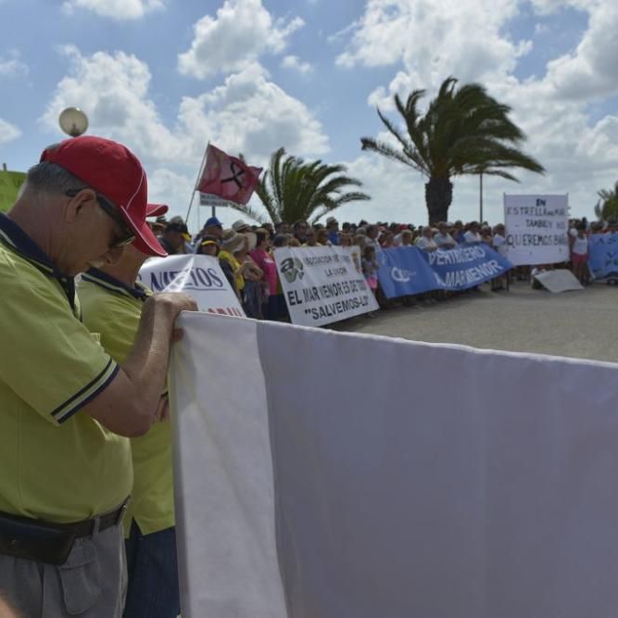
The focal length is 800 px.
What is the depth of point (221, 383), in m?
1.606
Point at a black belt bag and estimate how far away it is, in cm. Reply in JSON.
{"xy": [32, 534], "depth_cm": 136.5}
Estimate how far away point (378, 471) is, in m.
1.386
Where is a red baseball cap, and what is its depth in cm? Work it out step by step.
Position in the image: (112, 181)
Endpoints: (70, 138), (165, 255)
Span in pixels = √((165 − 70)² + (255 − 138)²) = 151 px
True span ≈ 26.4 cm
Distance from the camera = focal length × true span / span in pixels = 800 × 26.4 / 151 = 139.9 cm
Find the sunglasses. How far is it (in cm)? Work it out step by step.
Position in the image: (114, 217)
Endpoints: (81, 189), (132, 241)
Span in pixels = √((132 − 81)² + (241 − 189)²) = 73 px
True span ≈ 12.9 cm
Distance from the camera = focal length × true span / span in pixels = 800 × 12.9 / 73 = 141.4 cm
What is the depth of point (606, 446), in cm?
115.5
